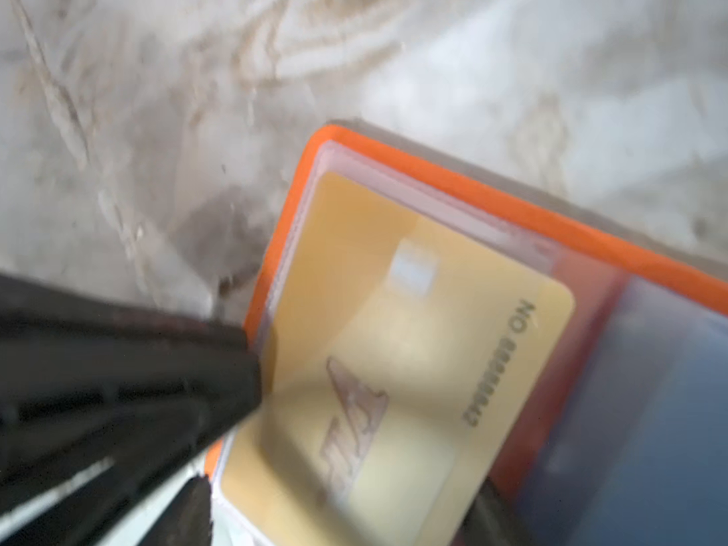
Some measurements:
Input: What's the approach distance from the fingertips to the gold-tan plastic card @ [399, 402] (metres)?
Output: 0.006 m
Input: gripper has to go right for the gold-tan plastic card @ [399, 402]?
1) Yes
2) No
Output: 1
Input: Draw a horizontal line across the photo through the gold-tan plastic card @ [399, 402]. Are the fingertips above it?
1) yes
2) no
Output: 2
